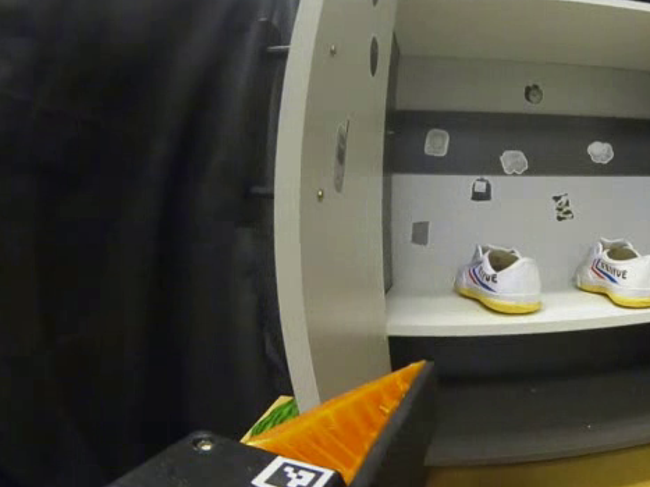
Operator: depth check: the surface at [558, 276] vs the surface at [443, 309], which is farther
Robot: the surface at [558, 276]
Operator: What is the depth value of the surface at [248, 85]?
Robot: 1063 mm
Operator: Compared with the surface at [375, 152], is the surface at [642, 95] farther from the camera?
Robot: yep
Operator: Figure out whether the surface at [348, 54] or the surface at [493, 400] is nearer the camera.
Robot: the surface at [348, 54]
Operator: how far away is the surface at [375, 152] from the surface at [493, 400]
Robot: 437 mm
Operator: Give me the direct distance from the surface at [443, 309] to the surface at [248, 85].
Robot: 828 mm
